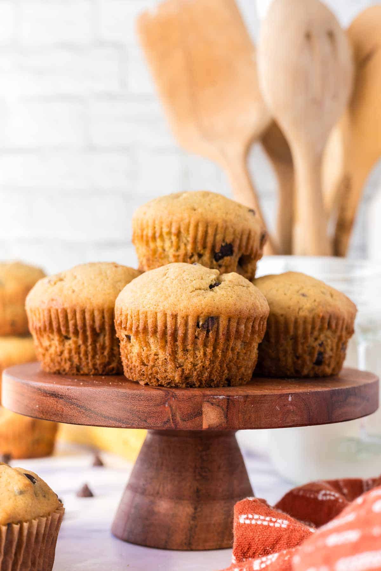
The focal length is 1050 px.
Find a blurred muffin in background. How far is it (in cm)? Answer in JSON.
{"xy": [198, 233], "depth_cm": 53.6}
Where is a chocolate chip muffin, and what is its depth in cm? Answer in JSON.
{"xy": [190, 327], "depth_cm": 49.9}
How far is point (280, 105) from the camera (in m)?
0.67
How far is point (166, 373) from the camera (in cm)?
50.5
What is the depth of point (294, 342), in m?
0.55
